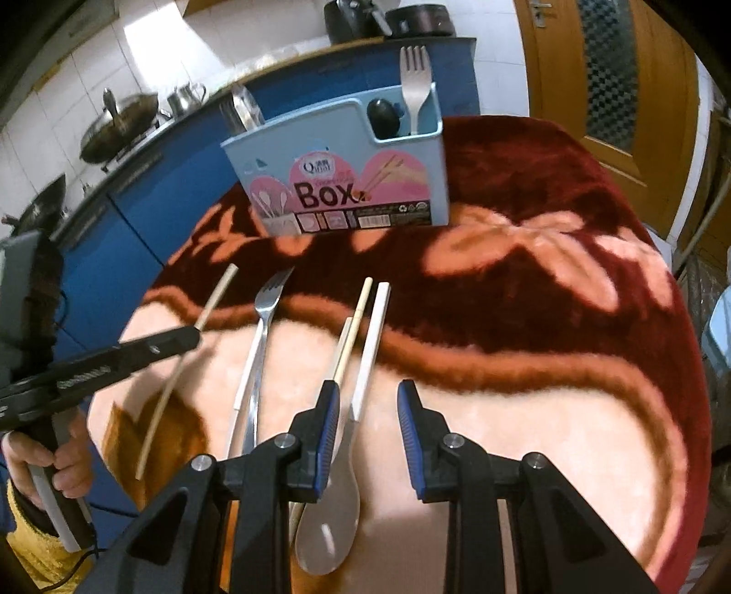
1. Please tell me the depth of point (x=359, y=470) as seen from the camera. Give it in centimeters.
12.1 centimeters
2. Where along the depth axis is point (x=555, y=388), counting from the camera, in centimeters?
11.4 centimeters
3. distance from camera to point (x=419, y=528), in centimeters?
9.7 centimeters
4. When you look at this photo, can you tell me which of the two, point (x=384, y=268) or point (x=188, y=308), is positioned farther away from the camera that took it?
Point (x=188, y=308)
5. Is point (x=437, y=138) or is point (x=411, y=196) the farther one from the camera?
Point (x=411, y=196)
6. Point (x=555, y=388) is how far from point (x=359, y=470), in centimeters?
10.5 centimeters
